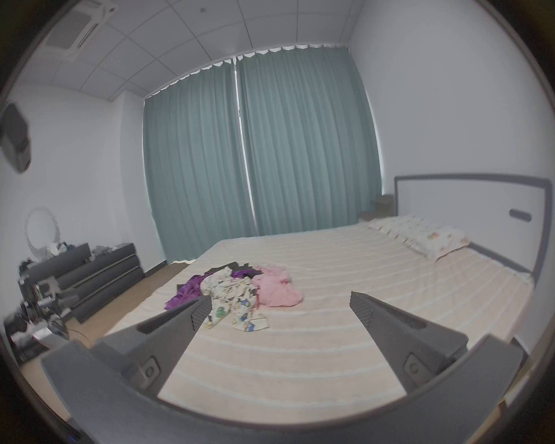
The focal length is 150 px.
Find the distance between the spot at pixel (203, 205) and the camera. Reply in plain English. The spot at pixel (203, 205) appears at a camera distance of 1.9 metres.
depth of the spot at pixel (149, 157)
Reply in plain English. The camera is separated from the spot at pixel (149, 157) by 1.8 metres.
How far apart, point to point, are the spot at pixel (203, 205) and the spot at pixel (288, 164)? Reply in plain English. distance from the spot at pixel (203, 205) to the spot at pixel (288, 164) is roughly 1.2 metres
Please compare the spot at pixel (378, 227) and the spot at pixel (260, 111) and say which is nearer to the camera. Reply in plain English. Out of the spot at pixel (378, 227) and the spot at pixel (260, 111), closest to the camera is the spot at pixel (378, 227).
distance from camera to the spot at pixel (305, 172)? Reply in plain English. Measured from the camera, the spot at pixel (305, 172) is 1.7 metres away.
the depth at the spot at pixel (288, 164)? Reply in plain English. The estimated depth of the spot at pixel (288, 164) from the camera is 1.7 metres.
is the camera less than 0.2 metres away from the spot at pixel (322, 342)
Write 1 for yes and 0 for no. 0
